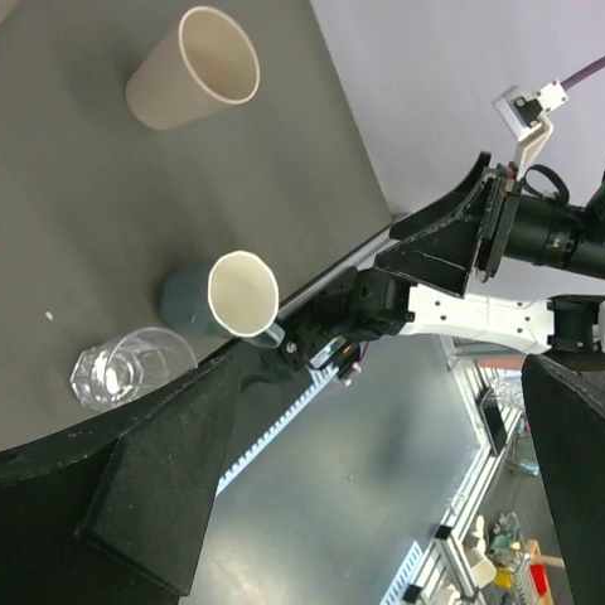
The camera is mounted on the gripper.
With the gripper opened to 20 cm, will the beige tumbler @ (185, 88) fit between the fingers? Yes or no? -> Yes.
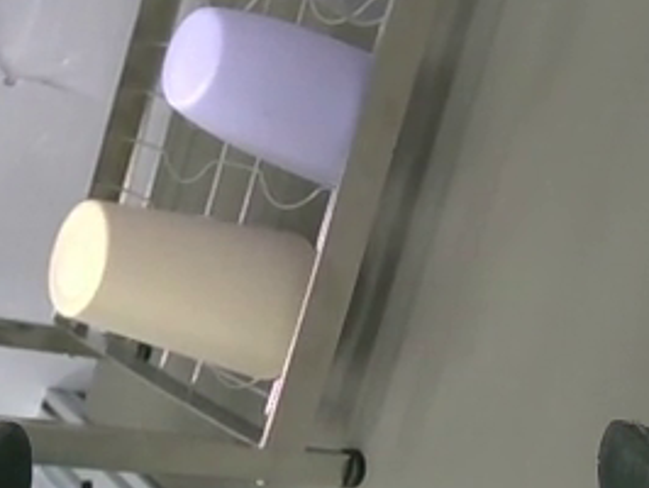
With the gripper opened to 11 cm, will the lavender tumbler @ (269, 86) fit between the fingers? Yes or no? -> Yes.
